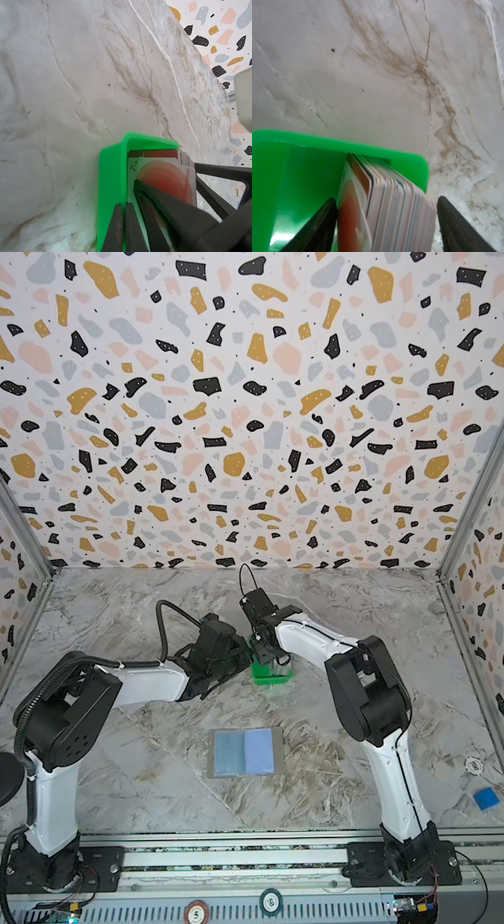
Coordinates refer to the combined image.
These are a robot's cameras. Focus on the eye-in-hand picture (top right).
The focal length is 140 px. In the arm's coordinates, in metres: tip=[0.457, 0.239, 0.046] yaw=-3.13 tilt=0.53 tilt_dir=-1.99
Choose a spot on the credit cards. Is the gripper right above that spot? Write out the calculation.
Credit cards: pixel (399, 207)
Spot straight below the gripper: (386, 205)
Gap right in the picture ≈ -0.002 m
Gap up in the picture ≈ 0.015 m
Picture right, in the arm's axes = (cos(yaw), sin(yaw)) = (cos(-3.13), sin(-3.13)) = (-1.000, -0.012)
Picture up, in the arm's axes = (-sin(yaw), cos(yaw)) = (0.012, -1.000)
Move = gap right · picture right + gap up · picture up = -0.002 · (-1.000, -0.012) + 0.015 · (0.012, -1.000) = (0.002, -0.015) m
Goal = tip + move = (0.457, 0.239) + (0.002, -0.015) = (0.459, 0.224) m
Length of the move = √(0.002² + (-0.015)²) = 0.015 m
Lined up (within 0.02 m)? 0.015 < 0.02, so yes
